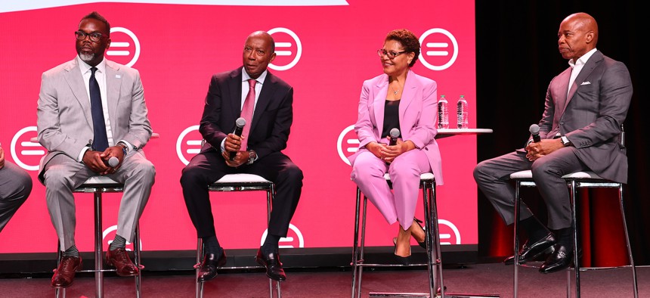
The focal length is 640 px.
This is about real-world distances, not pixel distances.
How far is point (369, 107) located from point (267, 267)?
121 centimetres

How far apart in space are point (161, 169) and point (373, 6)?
2.13 meters

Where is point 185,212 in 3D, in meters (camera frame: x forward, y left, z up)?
(4.99, 1.09, -0.50)

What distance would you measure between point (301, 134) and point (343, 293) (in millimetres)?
1429

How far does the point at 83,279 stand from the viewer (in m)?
4.74

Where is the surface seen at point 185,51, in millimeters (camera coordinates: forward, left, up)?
(5008, 1098, 771)

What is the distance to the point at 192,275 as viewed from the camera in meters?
4.88

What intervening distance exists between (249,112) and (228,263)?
4.94 feet

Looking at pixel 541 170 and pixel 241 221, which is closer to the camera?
pixel 541 170

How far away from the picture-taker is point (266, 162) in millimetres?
3643

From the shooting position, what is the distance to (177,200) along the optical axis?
500 cm

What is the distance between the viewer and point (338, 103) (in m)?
5.12

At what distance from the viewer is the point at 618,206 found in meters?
5.33

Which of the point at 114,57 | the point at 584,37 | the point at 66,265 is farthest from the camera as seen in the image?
the point at 114,57

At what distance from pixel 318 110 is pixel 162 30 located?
1373 mm

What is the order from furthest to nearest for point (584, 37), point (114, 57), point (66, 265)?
point (114, 57), point (584, 37), point (66, 265)

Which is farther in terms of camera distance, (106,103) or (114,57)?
(114,57)

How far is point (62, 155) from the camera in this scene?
344 cm

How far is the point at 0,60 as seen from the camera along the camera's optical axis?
16.0 feet

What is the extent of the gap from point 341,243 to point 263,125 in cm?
165

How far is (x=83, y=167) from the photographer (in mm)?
3369

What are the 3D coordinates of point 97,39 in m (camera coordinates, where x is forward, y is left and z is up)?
(3.69, 1.32, 0.63)
